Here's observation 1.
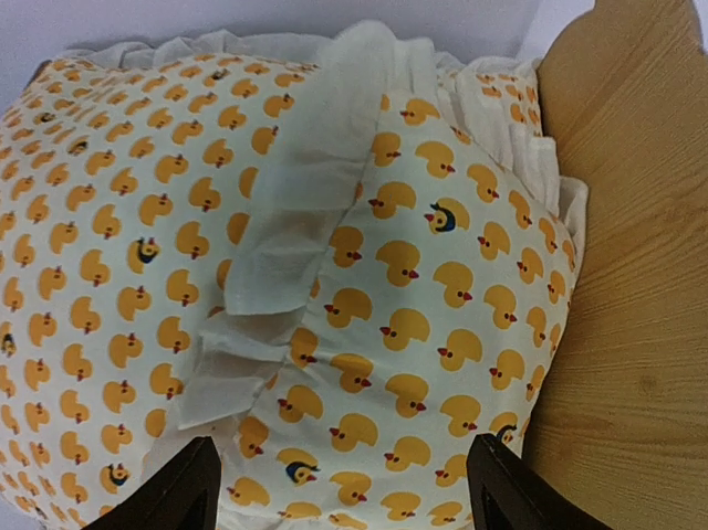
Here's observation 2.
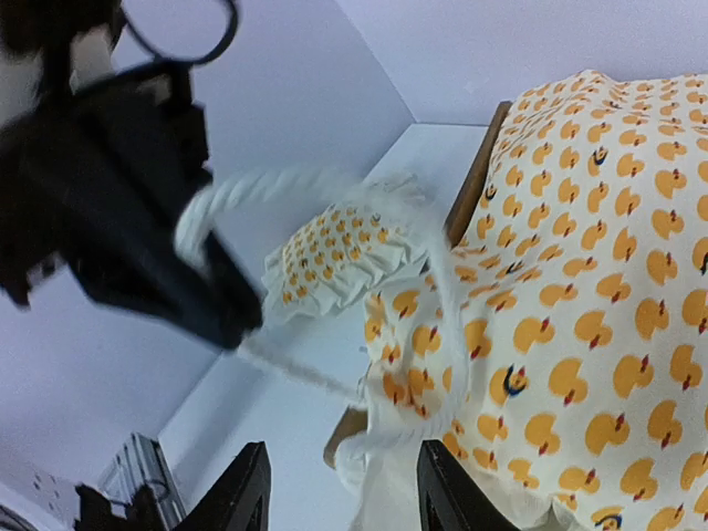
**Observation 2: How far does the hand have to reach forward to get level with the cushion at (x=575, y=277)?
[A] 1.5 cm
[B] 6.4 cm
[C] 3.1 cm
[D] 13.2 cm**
[B] 6.4 cm

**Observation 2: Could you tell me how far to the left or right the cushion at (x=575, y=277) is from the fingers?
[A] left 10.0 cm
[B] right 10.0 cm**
[B] right 10.0 cm

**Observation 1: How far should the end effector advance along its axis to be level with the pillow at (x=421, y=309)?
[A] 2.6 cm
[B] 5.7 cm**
[B] 5.7 cm

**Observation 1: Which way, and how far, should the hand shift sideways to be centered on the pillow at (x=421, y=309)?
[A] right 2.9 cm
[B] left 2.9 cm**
[A] right 2.9 cm

